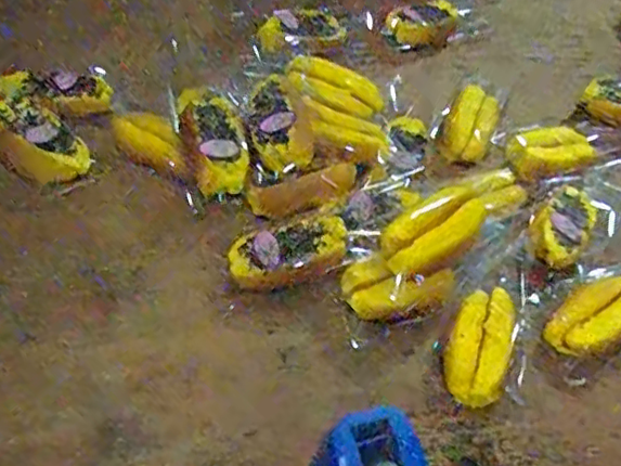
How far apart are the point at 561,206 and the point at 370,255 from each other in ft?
0.847

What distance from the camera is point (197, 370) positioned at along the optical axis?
652 millimetres

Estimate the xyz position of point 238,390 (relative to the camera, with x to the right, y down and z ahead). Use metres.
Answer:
(-0.068, 0.151, 0.652)

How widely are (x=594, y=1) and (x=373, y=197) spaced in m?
0.735

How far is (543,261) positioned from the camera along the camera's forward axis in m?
0.743

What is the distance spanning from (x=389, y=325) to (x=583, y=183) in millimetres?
349

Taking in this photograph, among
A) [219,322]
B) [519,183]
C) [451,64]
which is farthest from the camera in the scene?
[451,64]

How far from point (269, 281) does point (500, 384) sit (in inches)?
9.65

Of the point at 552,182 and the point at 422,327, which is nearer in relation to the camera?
the point at 422,327

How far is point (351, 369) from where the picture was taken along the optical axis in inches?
26.77

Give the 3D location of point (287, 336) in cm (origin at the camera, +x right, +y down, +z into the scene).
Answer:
(-2.3, 10.3, 67.6)

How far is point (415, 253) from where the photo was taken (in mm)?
697

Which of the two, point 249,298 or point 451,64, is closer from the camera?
point 249,298

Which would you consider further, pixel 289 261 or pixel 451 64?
pixel 451 64

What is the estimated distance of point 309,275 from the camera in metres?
0.688

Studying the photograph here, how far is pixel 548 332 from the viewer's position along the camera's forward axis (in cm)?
71.0

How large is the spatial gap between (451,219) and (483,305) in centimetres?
9.5

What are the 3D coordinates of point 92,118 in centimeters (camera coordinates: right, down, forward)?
(-25.2, -13.2, 78.6)

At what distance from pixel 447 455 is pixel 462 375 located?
75 mm

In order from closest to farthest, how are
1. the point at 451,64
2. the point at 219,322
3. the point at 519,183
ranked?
1. the point at 219,322
2. the point at 519,183
3. the point at 451,64

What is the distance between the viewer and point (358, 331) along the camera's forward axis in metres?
0.689

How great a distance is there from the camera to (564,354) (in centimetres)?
69.7

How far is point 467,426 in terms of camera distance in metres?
0.652
